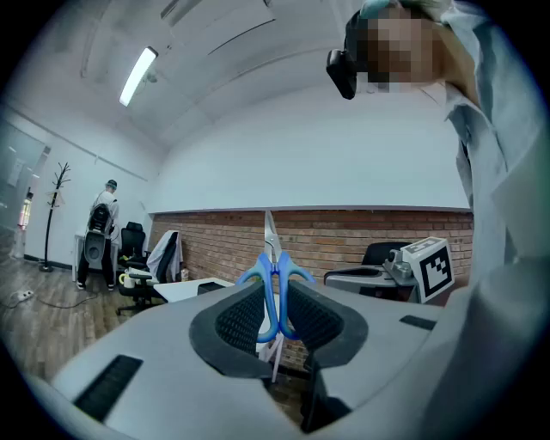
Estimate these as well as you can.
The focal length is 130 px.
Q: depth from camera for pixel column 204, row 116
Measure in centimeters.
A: The camera is 189.4 cm from pixel column 204, row 116.
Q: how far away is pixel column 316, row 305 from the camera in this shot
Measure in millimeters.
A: Close to 71 mm.
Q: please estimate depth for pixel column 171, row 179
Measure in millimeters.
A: Pixel column 171, row 179 sits about 2009 mm away.
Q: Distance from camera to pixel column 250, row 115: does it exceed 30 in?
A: yes
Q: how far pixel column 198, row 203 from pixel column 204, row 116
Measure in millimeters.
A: 1828 mm
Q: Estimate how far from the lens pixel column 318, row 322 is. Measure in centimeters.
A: It's about 6.6 cm away.
